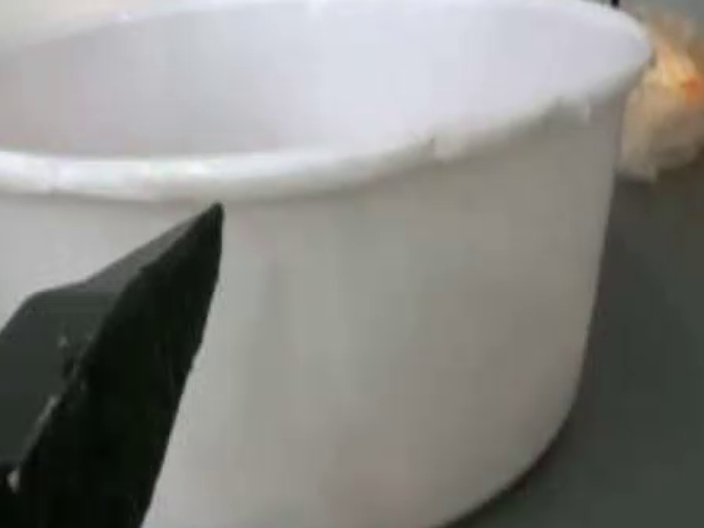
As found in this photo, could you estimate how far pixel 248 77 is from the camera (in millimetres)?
350

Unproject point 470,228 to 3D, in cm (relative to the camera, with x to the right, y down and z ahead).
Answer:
(2.8, -0.6, 18.0)

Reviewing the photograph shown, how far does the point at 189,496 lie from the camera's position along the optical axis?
0.676 feet

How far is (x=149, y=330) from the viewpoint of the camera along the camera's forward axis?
0.358 feet

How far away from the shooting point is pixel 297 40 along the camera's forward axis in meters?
0.351

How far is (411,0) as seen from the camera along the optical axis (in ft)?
1.103

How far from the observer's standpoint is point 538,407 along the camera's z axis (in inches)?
8.88

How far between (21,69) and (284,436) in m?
0.164

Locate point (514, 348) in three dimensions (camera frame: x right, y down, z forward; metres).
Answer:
(0.045, 0.017, 0.207)

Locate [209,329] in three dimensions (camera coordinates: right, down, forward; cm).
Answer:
(-3.1, 1.1, 17.9)

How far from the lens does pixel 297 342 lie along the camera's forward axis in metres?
0.181

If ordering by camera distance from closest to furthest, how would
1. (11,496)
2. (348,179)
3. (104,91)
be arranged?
1. (11,496)
2. (348,179)
3. (104,91)

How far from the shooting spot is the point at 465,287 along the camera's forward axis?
0.187m

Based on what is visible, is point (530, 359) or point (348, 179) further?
point (530, 359)

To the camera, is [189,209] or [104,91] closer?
[189,209]

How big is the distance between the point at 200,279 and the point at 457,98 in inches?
8.40

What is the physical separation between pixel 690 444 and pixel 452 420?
92 millimetres

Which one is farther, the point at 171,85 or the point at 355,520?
the point at 171,85

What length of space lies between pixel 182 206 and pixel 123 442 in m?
0.069

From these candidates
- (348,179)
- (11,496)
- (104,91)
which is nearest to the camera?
(11,496)

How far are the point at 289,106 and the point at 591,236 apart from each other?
0.173 meters

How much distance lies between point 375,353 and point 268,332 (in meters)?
0.026

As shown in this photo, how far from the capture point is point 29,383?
0.090 metres
